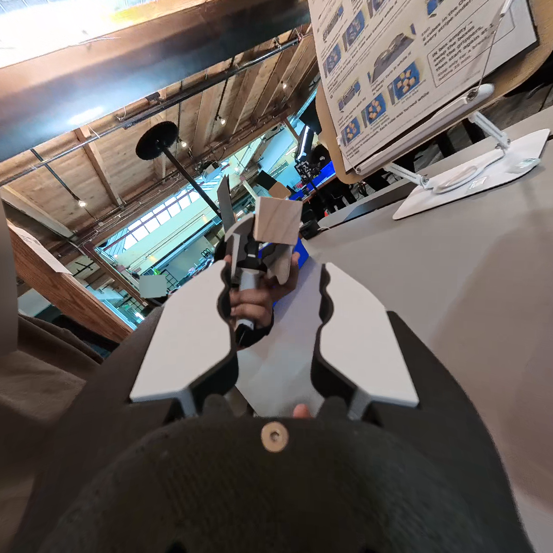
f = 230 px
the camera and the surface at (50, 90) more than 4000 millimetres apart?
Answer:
Nope.
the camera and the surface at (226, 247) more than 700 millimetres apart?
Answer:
Nope.
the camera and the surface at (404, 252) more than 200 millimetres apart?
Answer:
Yep.
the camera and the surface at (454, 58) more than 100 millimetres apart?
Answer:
Yep.
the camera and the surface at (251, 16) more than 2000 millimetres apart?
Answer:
Yep.
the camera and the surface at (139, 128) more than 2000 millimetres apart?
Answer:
Yep.
